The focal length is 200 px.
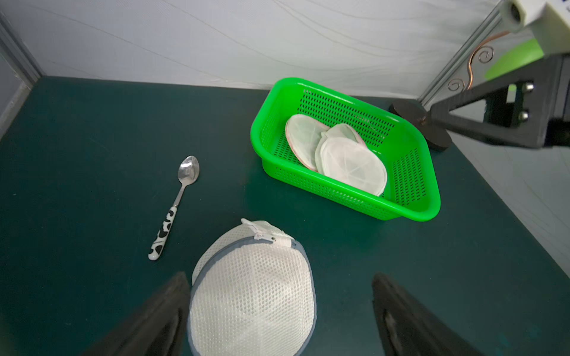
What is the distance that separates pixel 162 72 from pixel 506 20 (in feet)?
3.046

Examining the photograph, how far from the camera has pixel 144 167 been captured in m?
0.373

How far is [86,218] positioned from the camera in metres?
0.309

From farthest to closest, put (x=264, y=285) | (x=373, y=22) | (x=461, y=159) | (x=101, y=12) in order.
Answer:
(x=461, y=159) → (x=373, y=22) → (x=101, y=12) → (x=264, y=285)

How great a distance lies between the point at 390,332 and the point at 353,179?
372mm

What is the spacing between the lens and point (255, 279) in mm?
213

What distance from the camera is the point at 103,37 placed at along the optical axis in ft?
1.311

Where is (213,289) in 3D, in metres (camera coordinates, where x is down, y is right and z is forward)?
(0.115, -0.071, 0.209)

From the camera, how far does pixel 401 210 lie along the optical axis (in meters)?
0.335

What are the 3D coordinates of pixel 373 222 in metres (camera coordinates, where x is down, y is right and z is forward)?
(0.100, 0.192, 0.420)

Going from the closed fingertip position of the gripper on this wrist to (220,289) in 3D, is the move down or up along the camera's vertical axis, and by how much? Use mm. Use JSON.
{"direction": "down", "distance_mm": 64}

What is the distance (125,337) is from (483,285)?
59.0 centimetres

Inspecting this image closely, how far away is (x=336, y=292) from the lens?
33.3 cm

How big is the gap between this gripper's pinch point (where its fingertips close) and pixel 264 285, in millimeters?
135

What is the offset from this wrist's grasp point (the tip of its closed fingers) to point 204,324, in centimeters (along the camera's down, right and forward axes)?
(9.5, -7.8, 10.7)

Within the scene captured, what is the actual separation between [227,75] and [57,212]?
0.428m

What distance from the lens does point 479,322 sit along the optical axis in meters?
0.358

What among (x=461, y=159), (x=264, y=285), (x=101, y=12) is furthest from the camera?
(x=461, y=159)

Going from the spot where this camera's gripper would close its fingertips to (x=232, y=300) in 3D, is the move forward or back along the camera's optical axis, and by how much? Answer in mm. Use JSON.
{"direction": "forward", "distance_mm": 111}

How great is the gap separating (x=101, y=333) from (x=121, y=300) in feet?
0.111

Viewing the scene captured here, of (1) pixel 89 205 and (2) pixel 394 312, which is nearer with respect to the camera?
(2) pixel 394 312

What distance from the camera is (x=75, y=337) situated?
0.241 metres

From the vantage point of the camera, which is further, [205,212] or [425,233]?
[425,233]

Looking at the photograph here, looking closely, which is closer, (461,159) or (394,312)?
(394,312)

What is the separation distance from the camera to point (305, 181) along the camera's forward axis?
38.3cm

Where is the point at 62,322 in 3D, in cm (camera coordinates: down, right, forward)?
(17.4, -26.9, 24.5)

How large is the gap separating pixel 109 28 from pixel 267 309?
544mm
